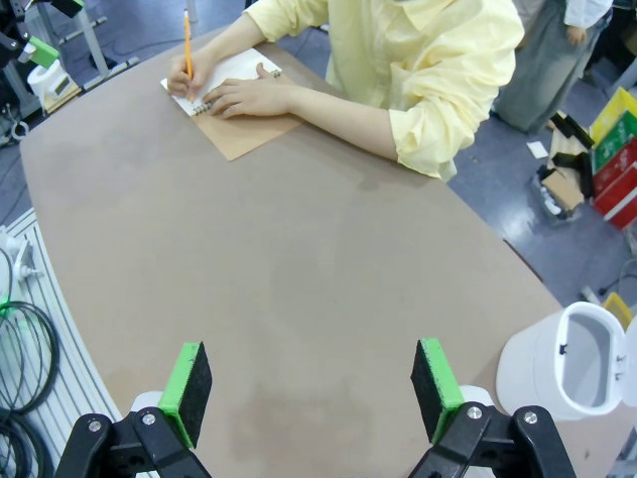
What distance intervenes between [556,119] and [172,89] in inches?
97.33

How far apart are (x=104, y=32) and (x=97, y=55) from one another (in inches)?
34.46

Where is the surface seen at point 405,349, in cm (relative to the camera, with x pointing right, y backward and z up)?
(11.3, -45.2, -14.3)

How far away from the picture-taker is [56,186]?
1.742 feet

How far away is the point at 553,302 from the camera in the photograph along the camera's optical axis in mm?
497

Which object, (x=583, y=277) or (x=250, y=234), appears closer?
(x=250, y=234)

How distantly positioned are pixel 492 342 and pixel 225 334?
1.196 ft

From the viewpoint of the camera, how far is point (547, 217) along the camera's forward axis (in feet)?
5.583

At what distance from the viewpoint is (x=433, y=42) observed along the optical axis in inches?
20.25

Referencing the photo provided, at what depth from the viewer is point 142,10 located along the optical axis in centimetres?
245.1

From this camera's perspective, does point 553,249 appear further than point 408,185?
Yes

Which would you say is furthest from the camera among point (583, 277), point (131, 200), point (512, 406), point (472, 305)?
point (583, 277)

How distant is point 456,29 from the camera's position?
19.39 inches

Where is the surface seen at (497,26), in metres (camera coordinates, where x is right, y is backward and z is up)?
(0.288, -0.472, 0.345)

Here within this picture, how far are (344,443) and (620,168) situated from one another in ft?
7.028

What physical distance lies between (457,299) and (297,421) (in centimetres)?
27.2

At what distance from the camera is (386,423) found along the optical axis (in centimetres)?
40.6

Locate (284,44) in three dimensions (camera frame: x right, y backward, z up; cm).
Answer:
(-21.5, -211.8, 124.4)

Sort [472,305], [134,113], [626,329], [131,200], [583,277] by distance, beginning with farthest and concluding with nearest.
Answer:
[583,277]
[626,329]
[134,113]
[131,200]
[472,305]

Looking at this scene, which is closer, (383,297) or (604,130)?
(383,297)

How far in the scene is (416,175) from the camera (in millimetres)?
585

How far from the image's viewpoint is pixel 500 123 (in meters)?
2.011

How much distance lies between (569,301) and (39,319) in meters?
2.013
